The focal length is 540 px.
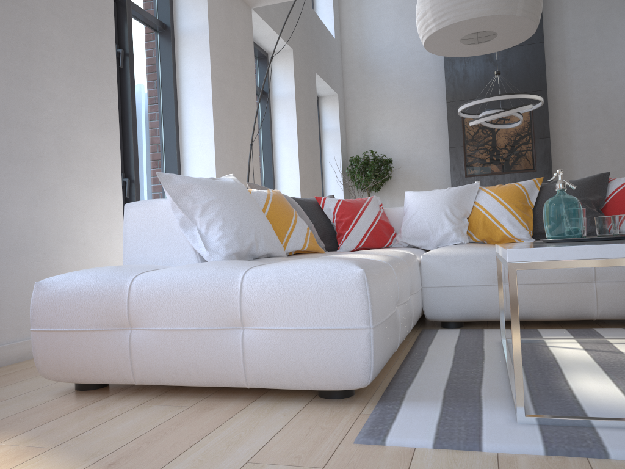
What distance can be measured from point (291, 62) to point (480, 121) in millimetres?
2473

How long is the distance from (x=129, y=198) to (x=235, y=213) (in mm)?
2128

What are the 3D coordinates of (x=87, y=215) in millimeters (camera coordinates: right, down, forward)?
(-1296, -107, 3119)

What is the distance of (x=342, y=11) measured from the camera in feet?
31.4

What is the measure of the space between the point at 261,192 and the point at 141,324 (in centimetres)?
118

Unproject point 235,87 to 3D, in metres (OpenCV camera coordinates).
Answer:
(-0.73, -1.41, 5.18)

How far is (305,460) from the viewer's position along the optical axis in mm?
1212

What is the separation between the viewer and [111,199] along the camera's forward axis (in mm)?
3328

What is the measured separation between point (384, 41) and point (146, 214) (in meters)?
7.92

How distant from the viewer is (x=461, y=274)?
2784 mm

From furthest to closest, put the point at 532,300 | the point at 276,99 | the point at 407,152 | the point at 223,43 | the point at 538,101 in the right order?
1. the point at 407,152
2. the point at 538,101
3. the point at 276,99
4. the point at 223,43
5. the point at 532,300

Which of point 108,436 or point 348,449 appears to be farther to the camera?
point 108,436

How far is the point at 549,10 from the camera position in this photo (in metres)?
8.56

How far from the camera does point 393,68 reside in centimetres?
929

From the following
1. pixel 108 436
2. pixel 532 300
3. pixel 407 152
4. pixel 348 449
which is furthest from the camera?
pixel 407 152

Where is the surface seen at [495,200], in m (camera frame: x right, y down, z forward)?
(1.14, -0.21, 3.38)

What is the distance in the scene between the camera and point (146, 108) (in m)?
4.55

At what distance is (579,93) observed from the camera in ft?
27.6

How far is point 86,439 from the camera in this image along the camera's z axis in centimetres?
143

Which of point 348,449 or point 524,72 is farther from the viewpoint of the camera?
point 524,72

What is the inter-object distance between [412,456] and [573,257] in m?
0.61

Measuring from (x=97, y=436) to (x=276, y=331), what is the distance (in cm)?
56
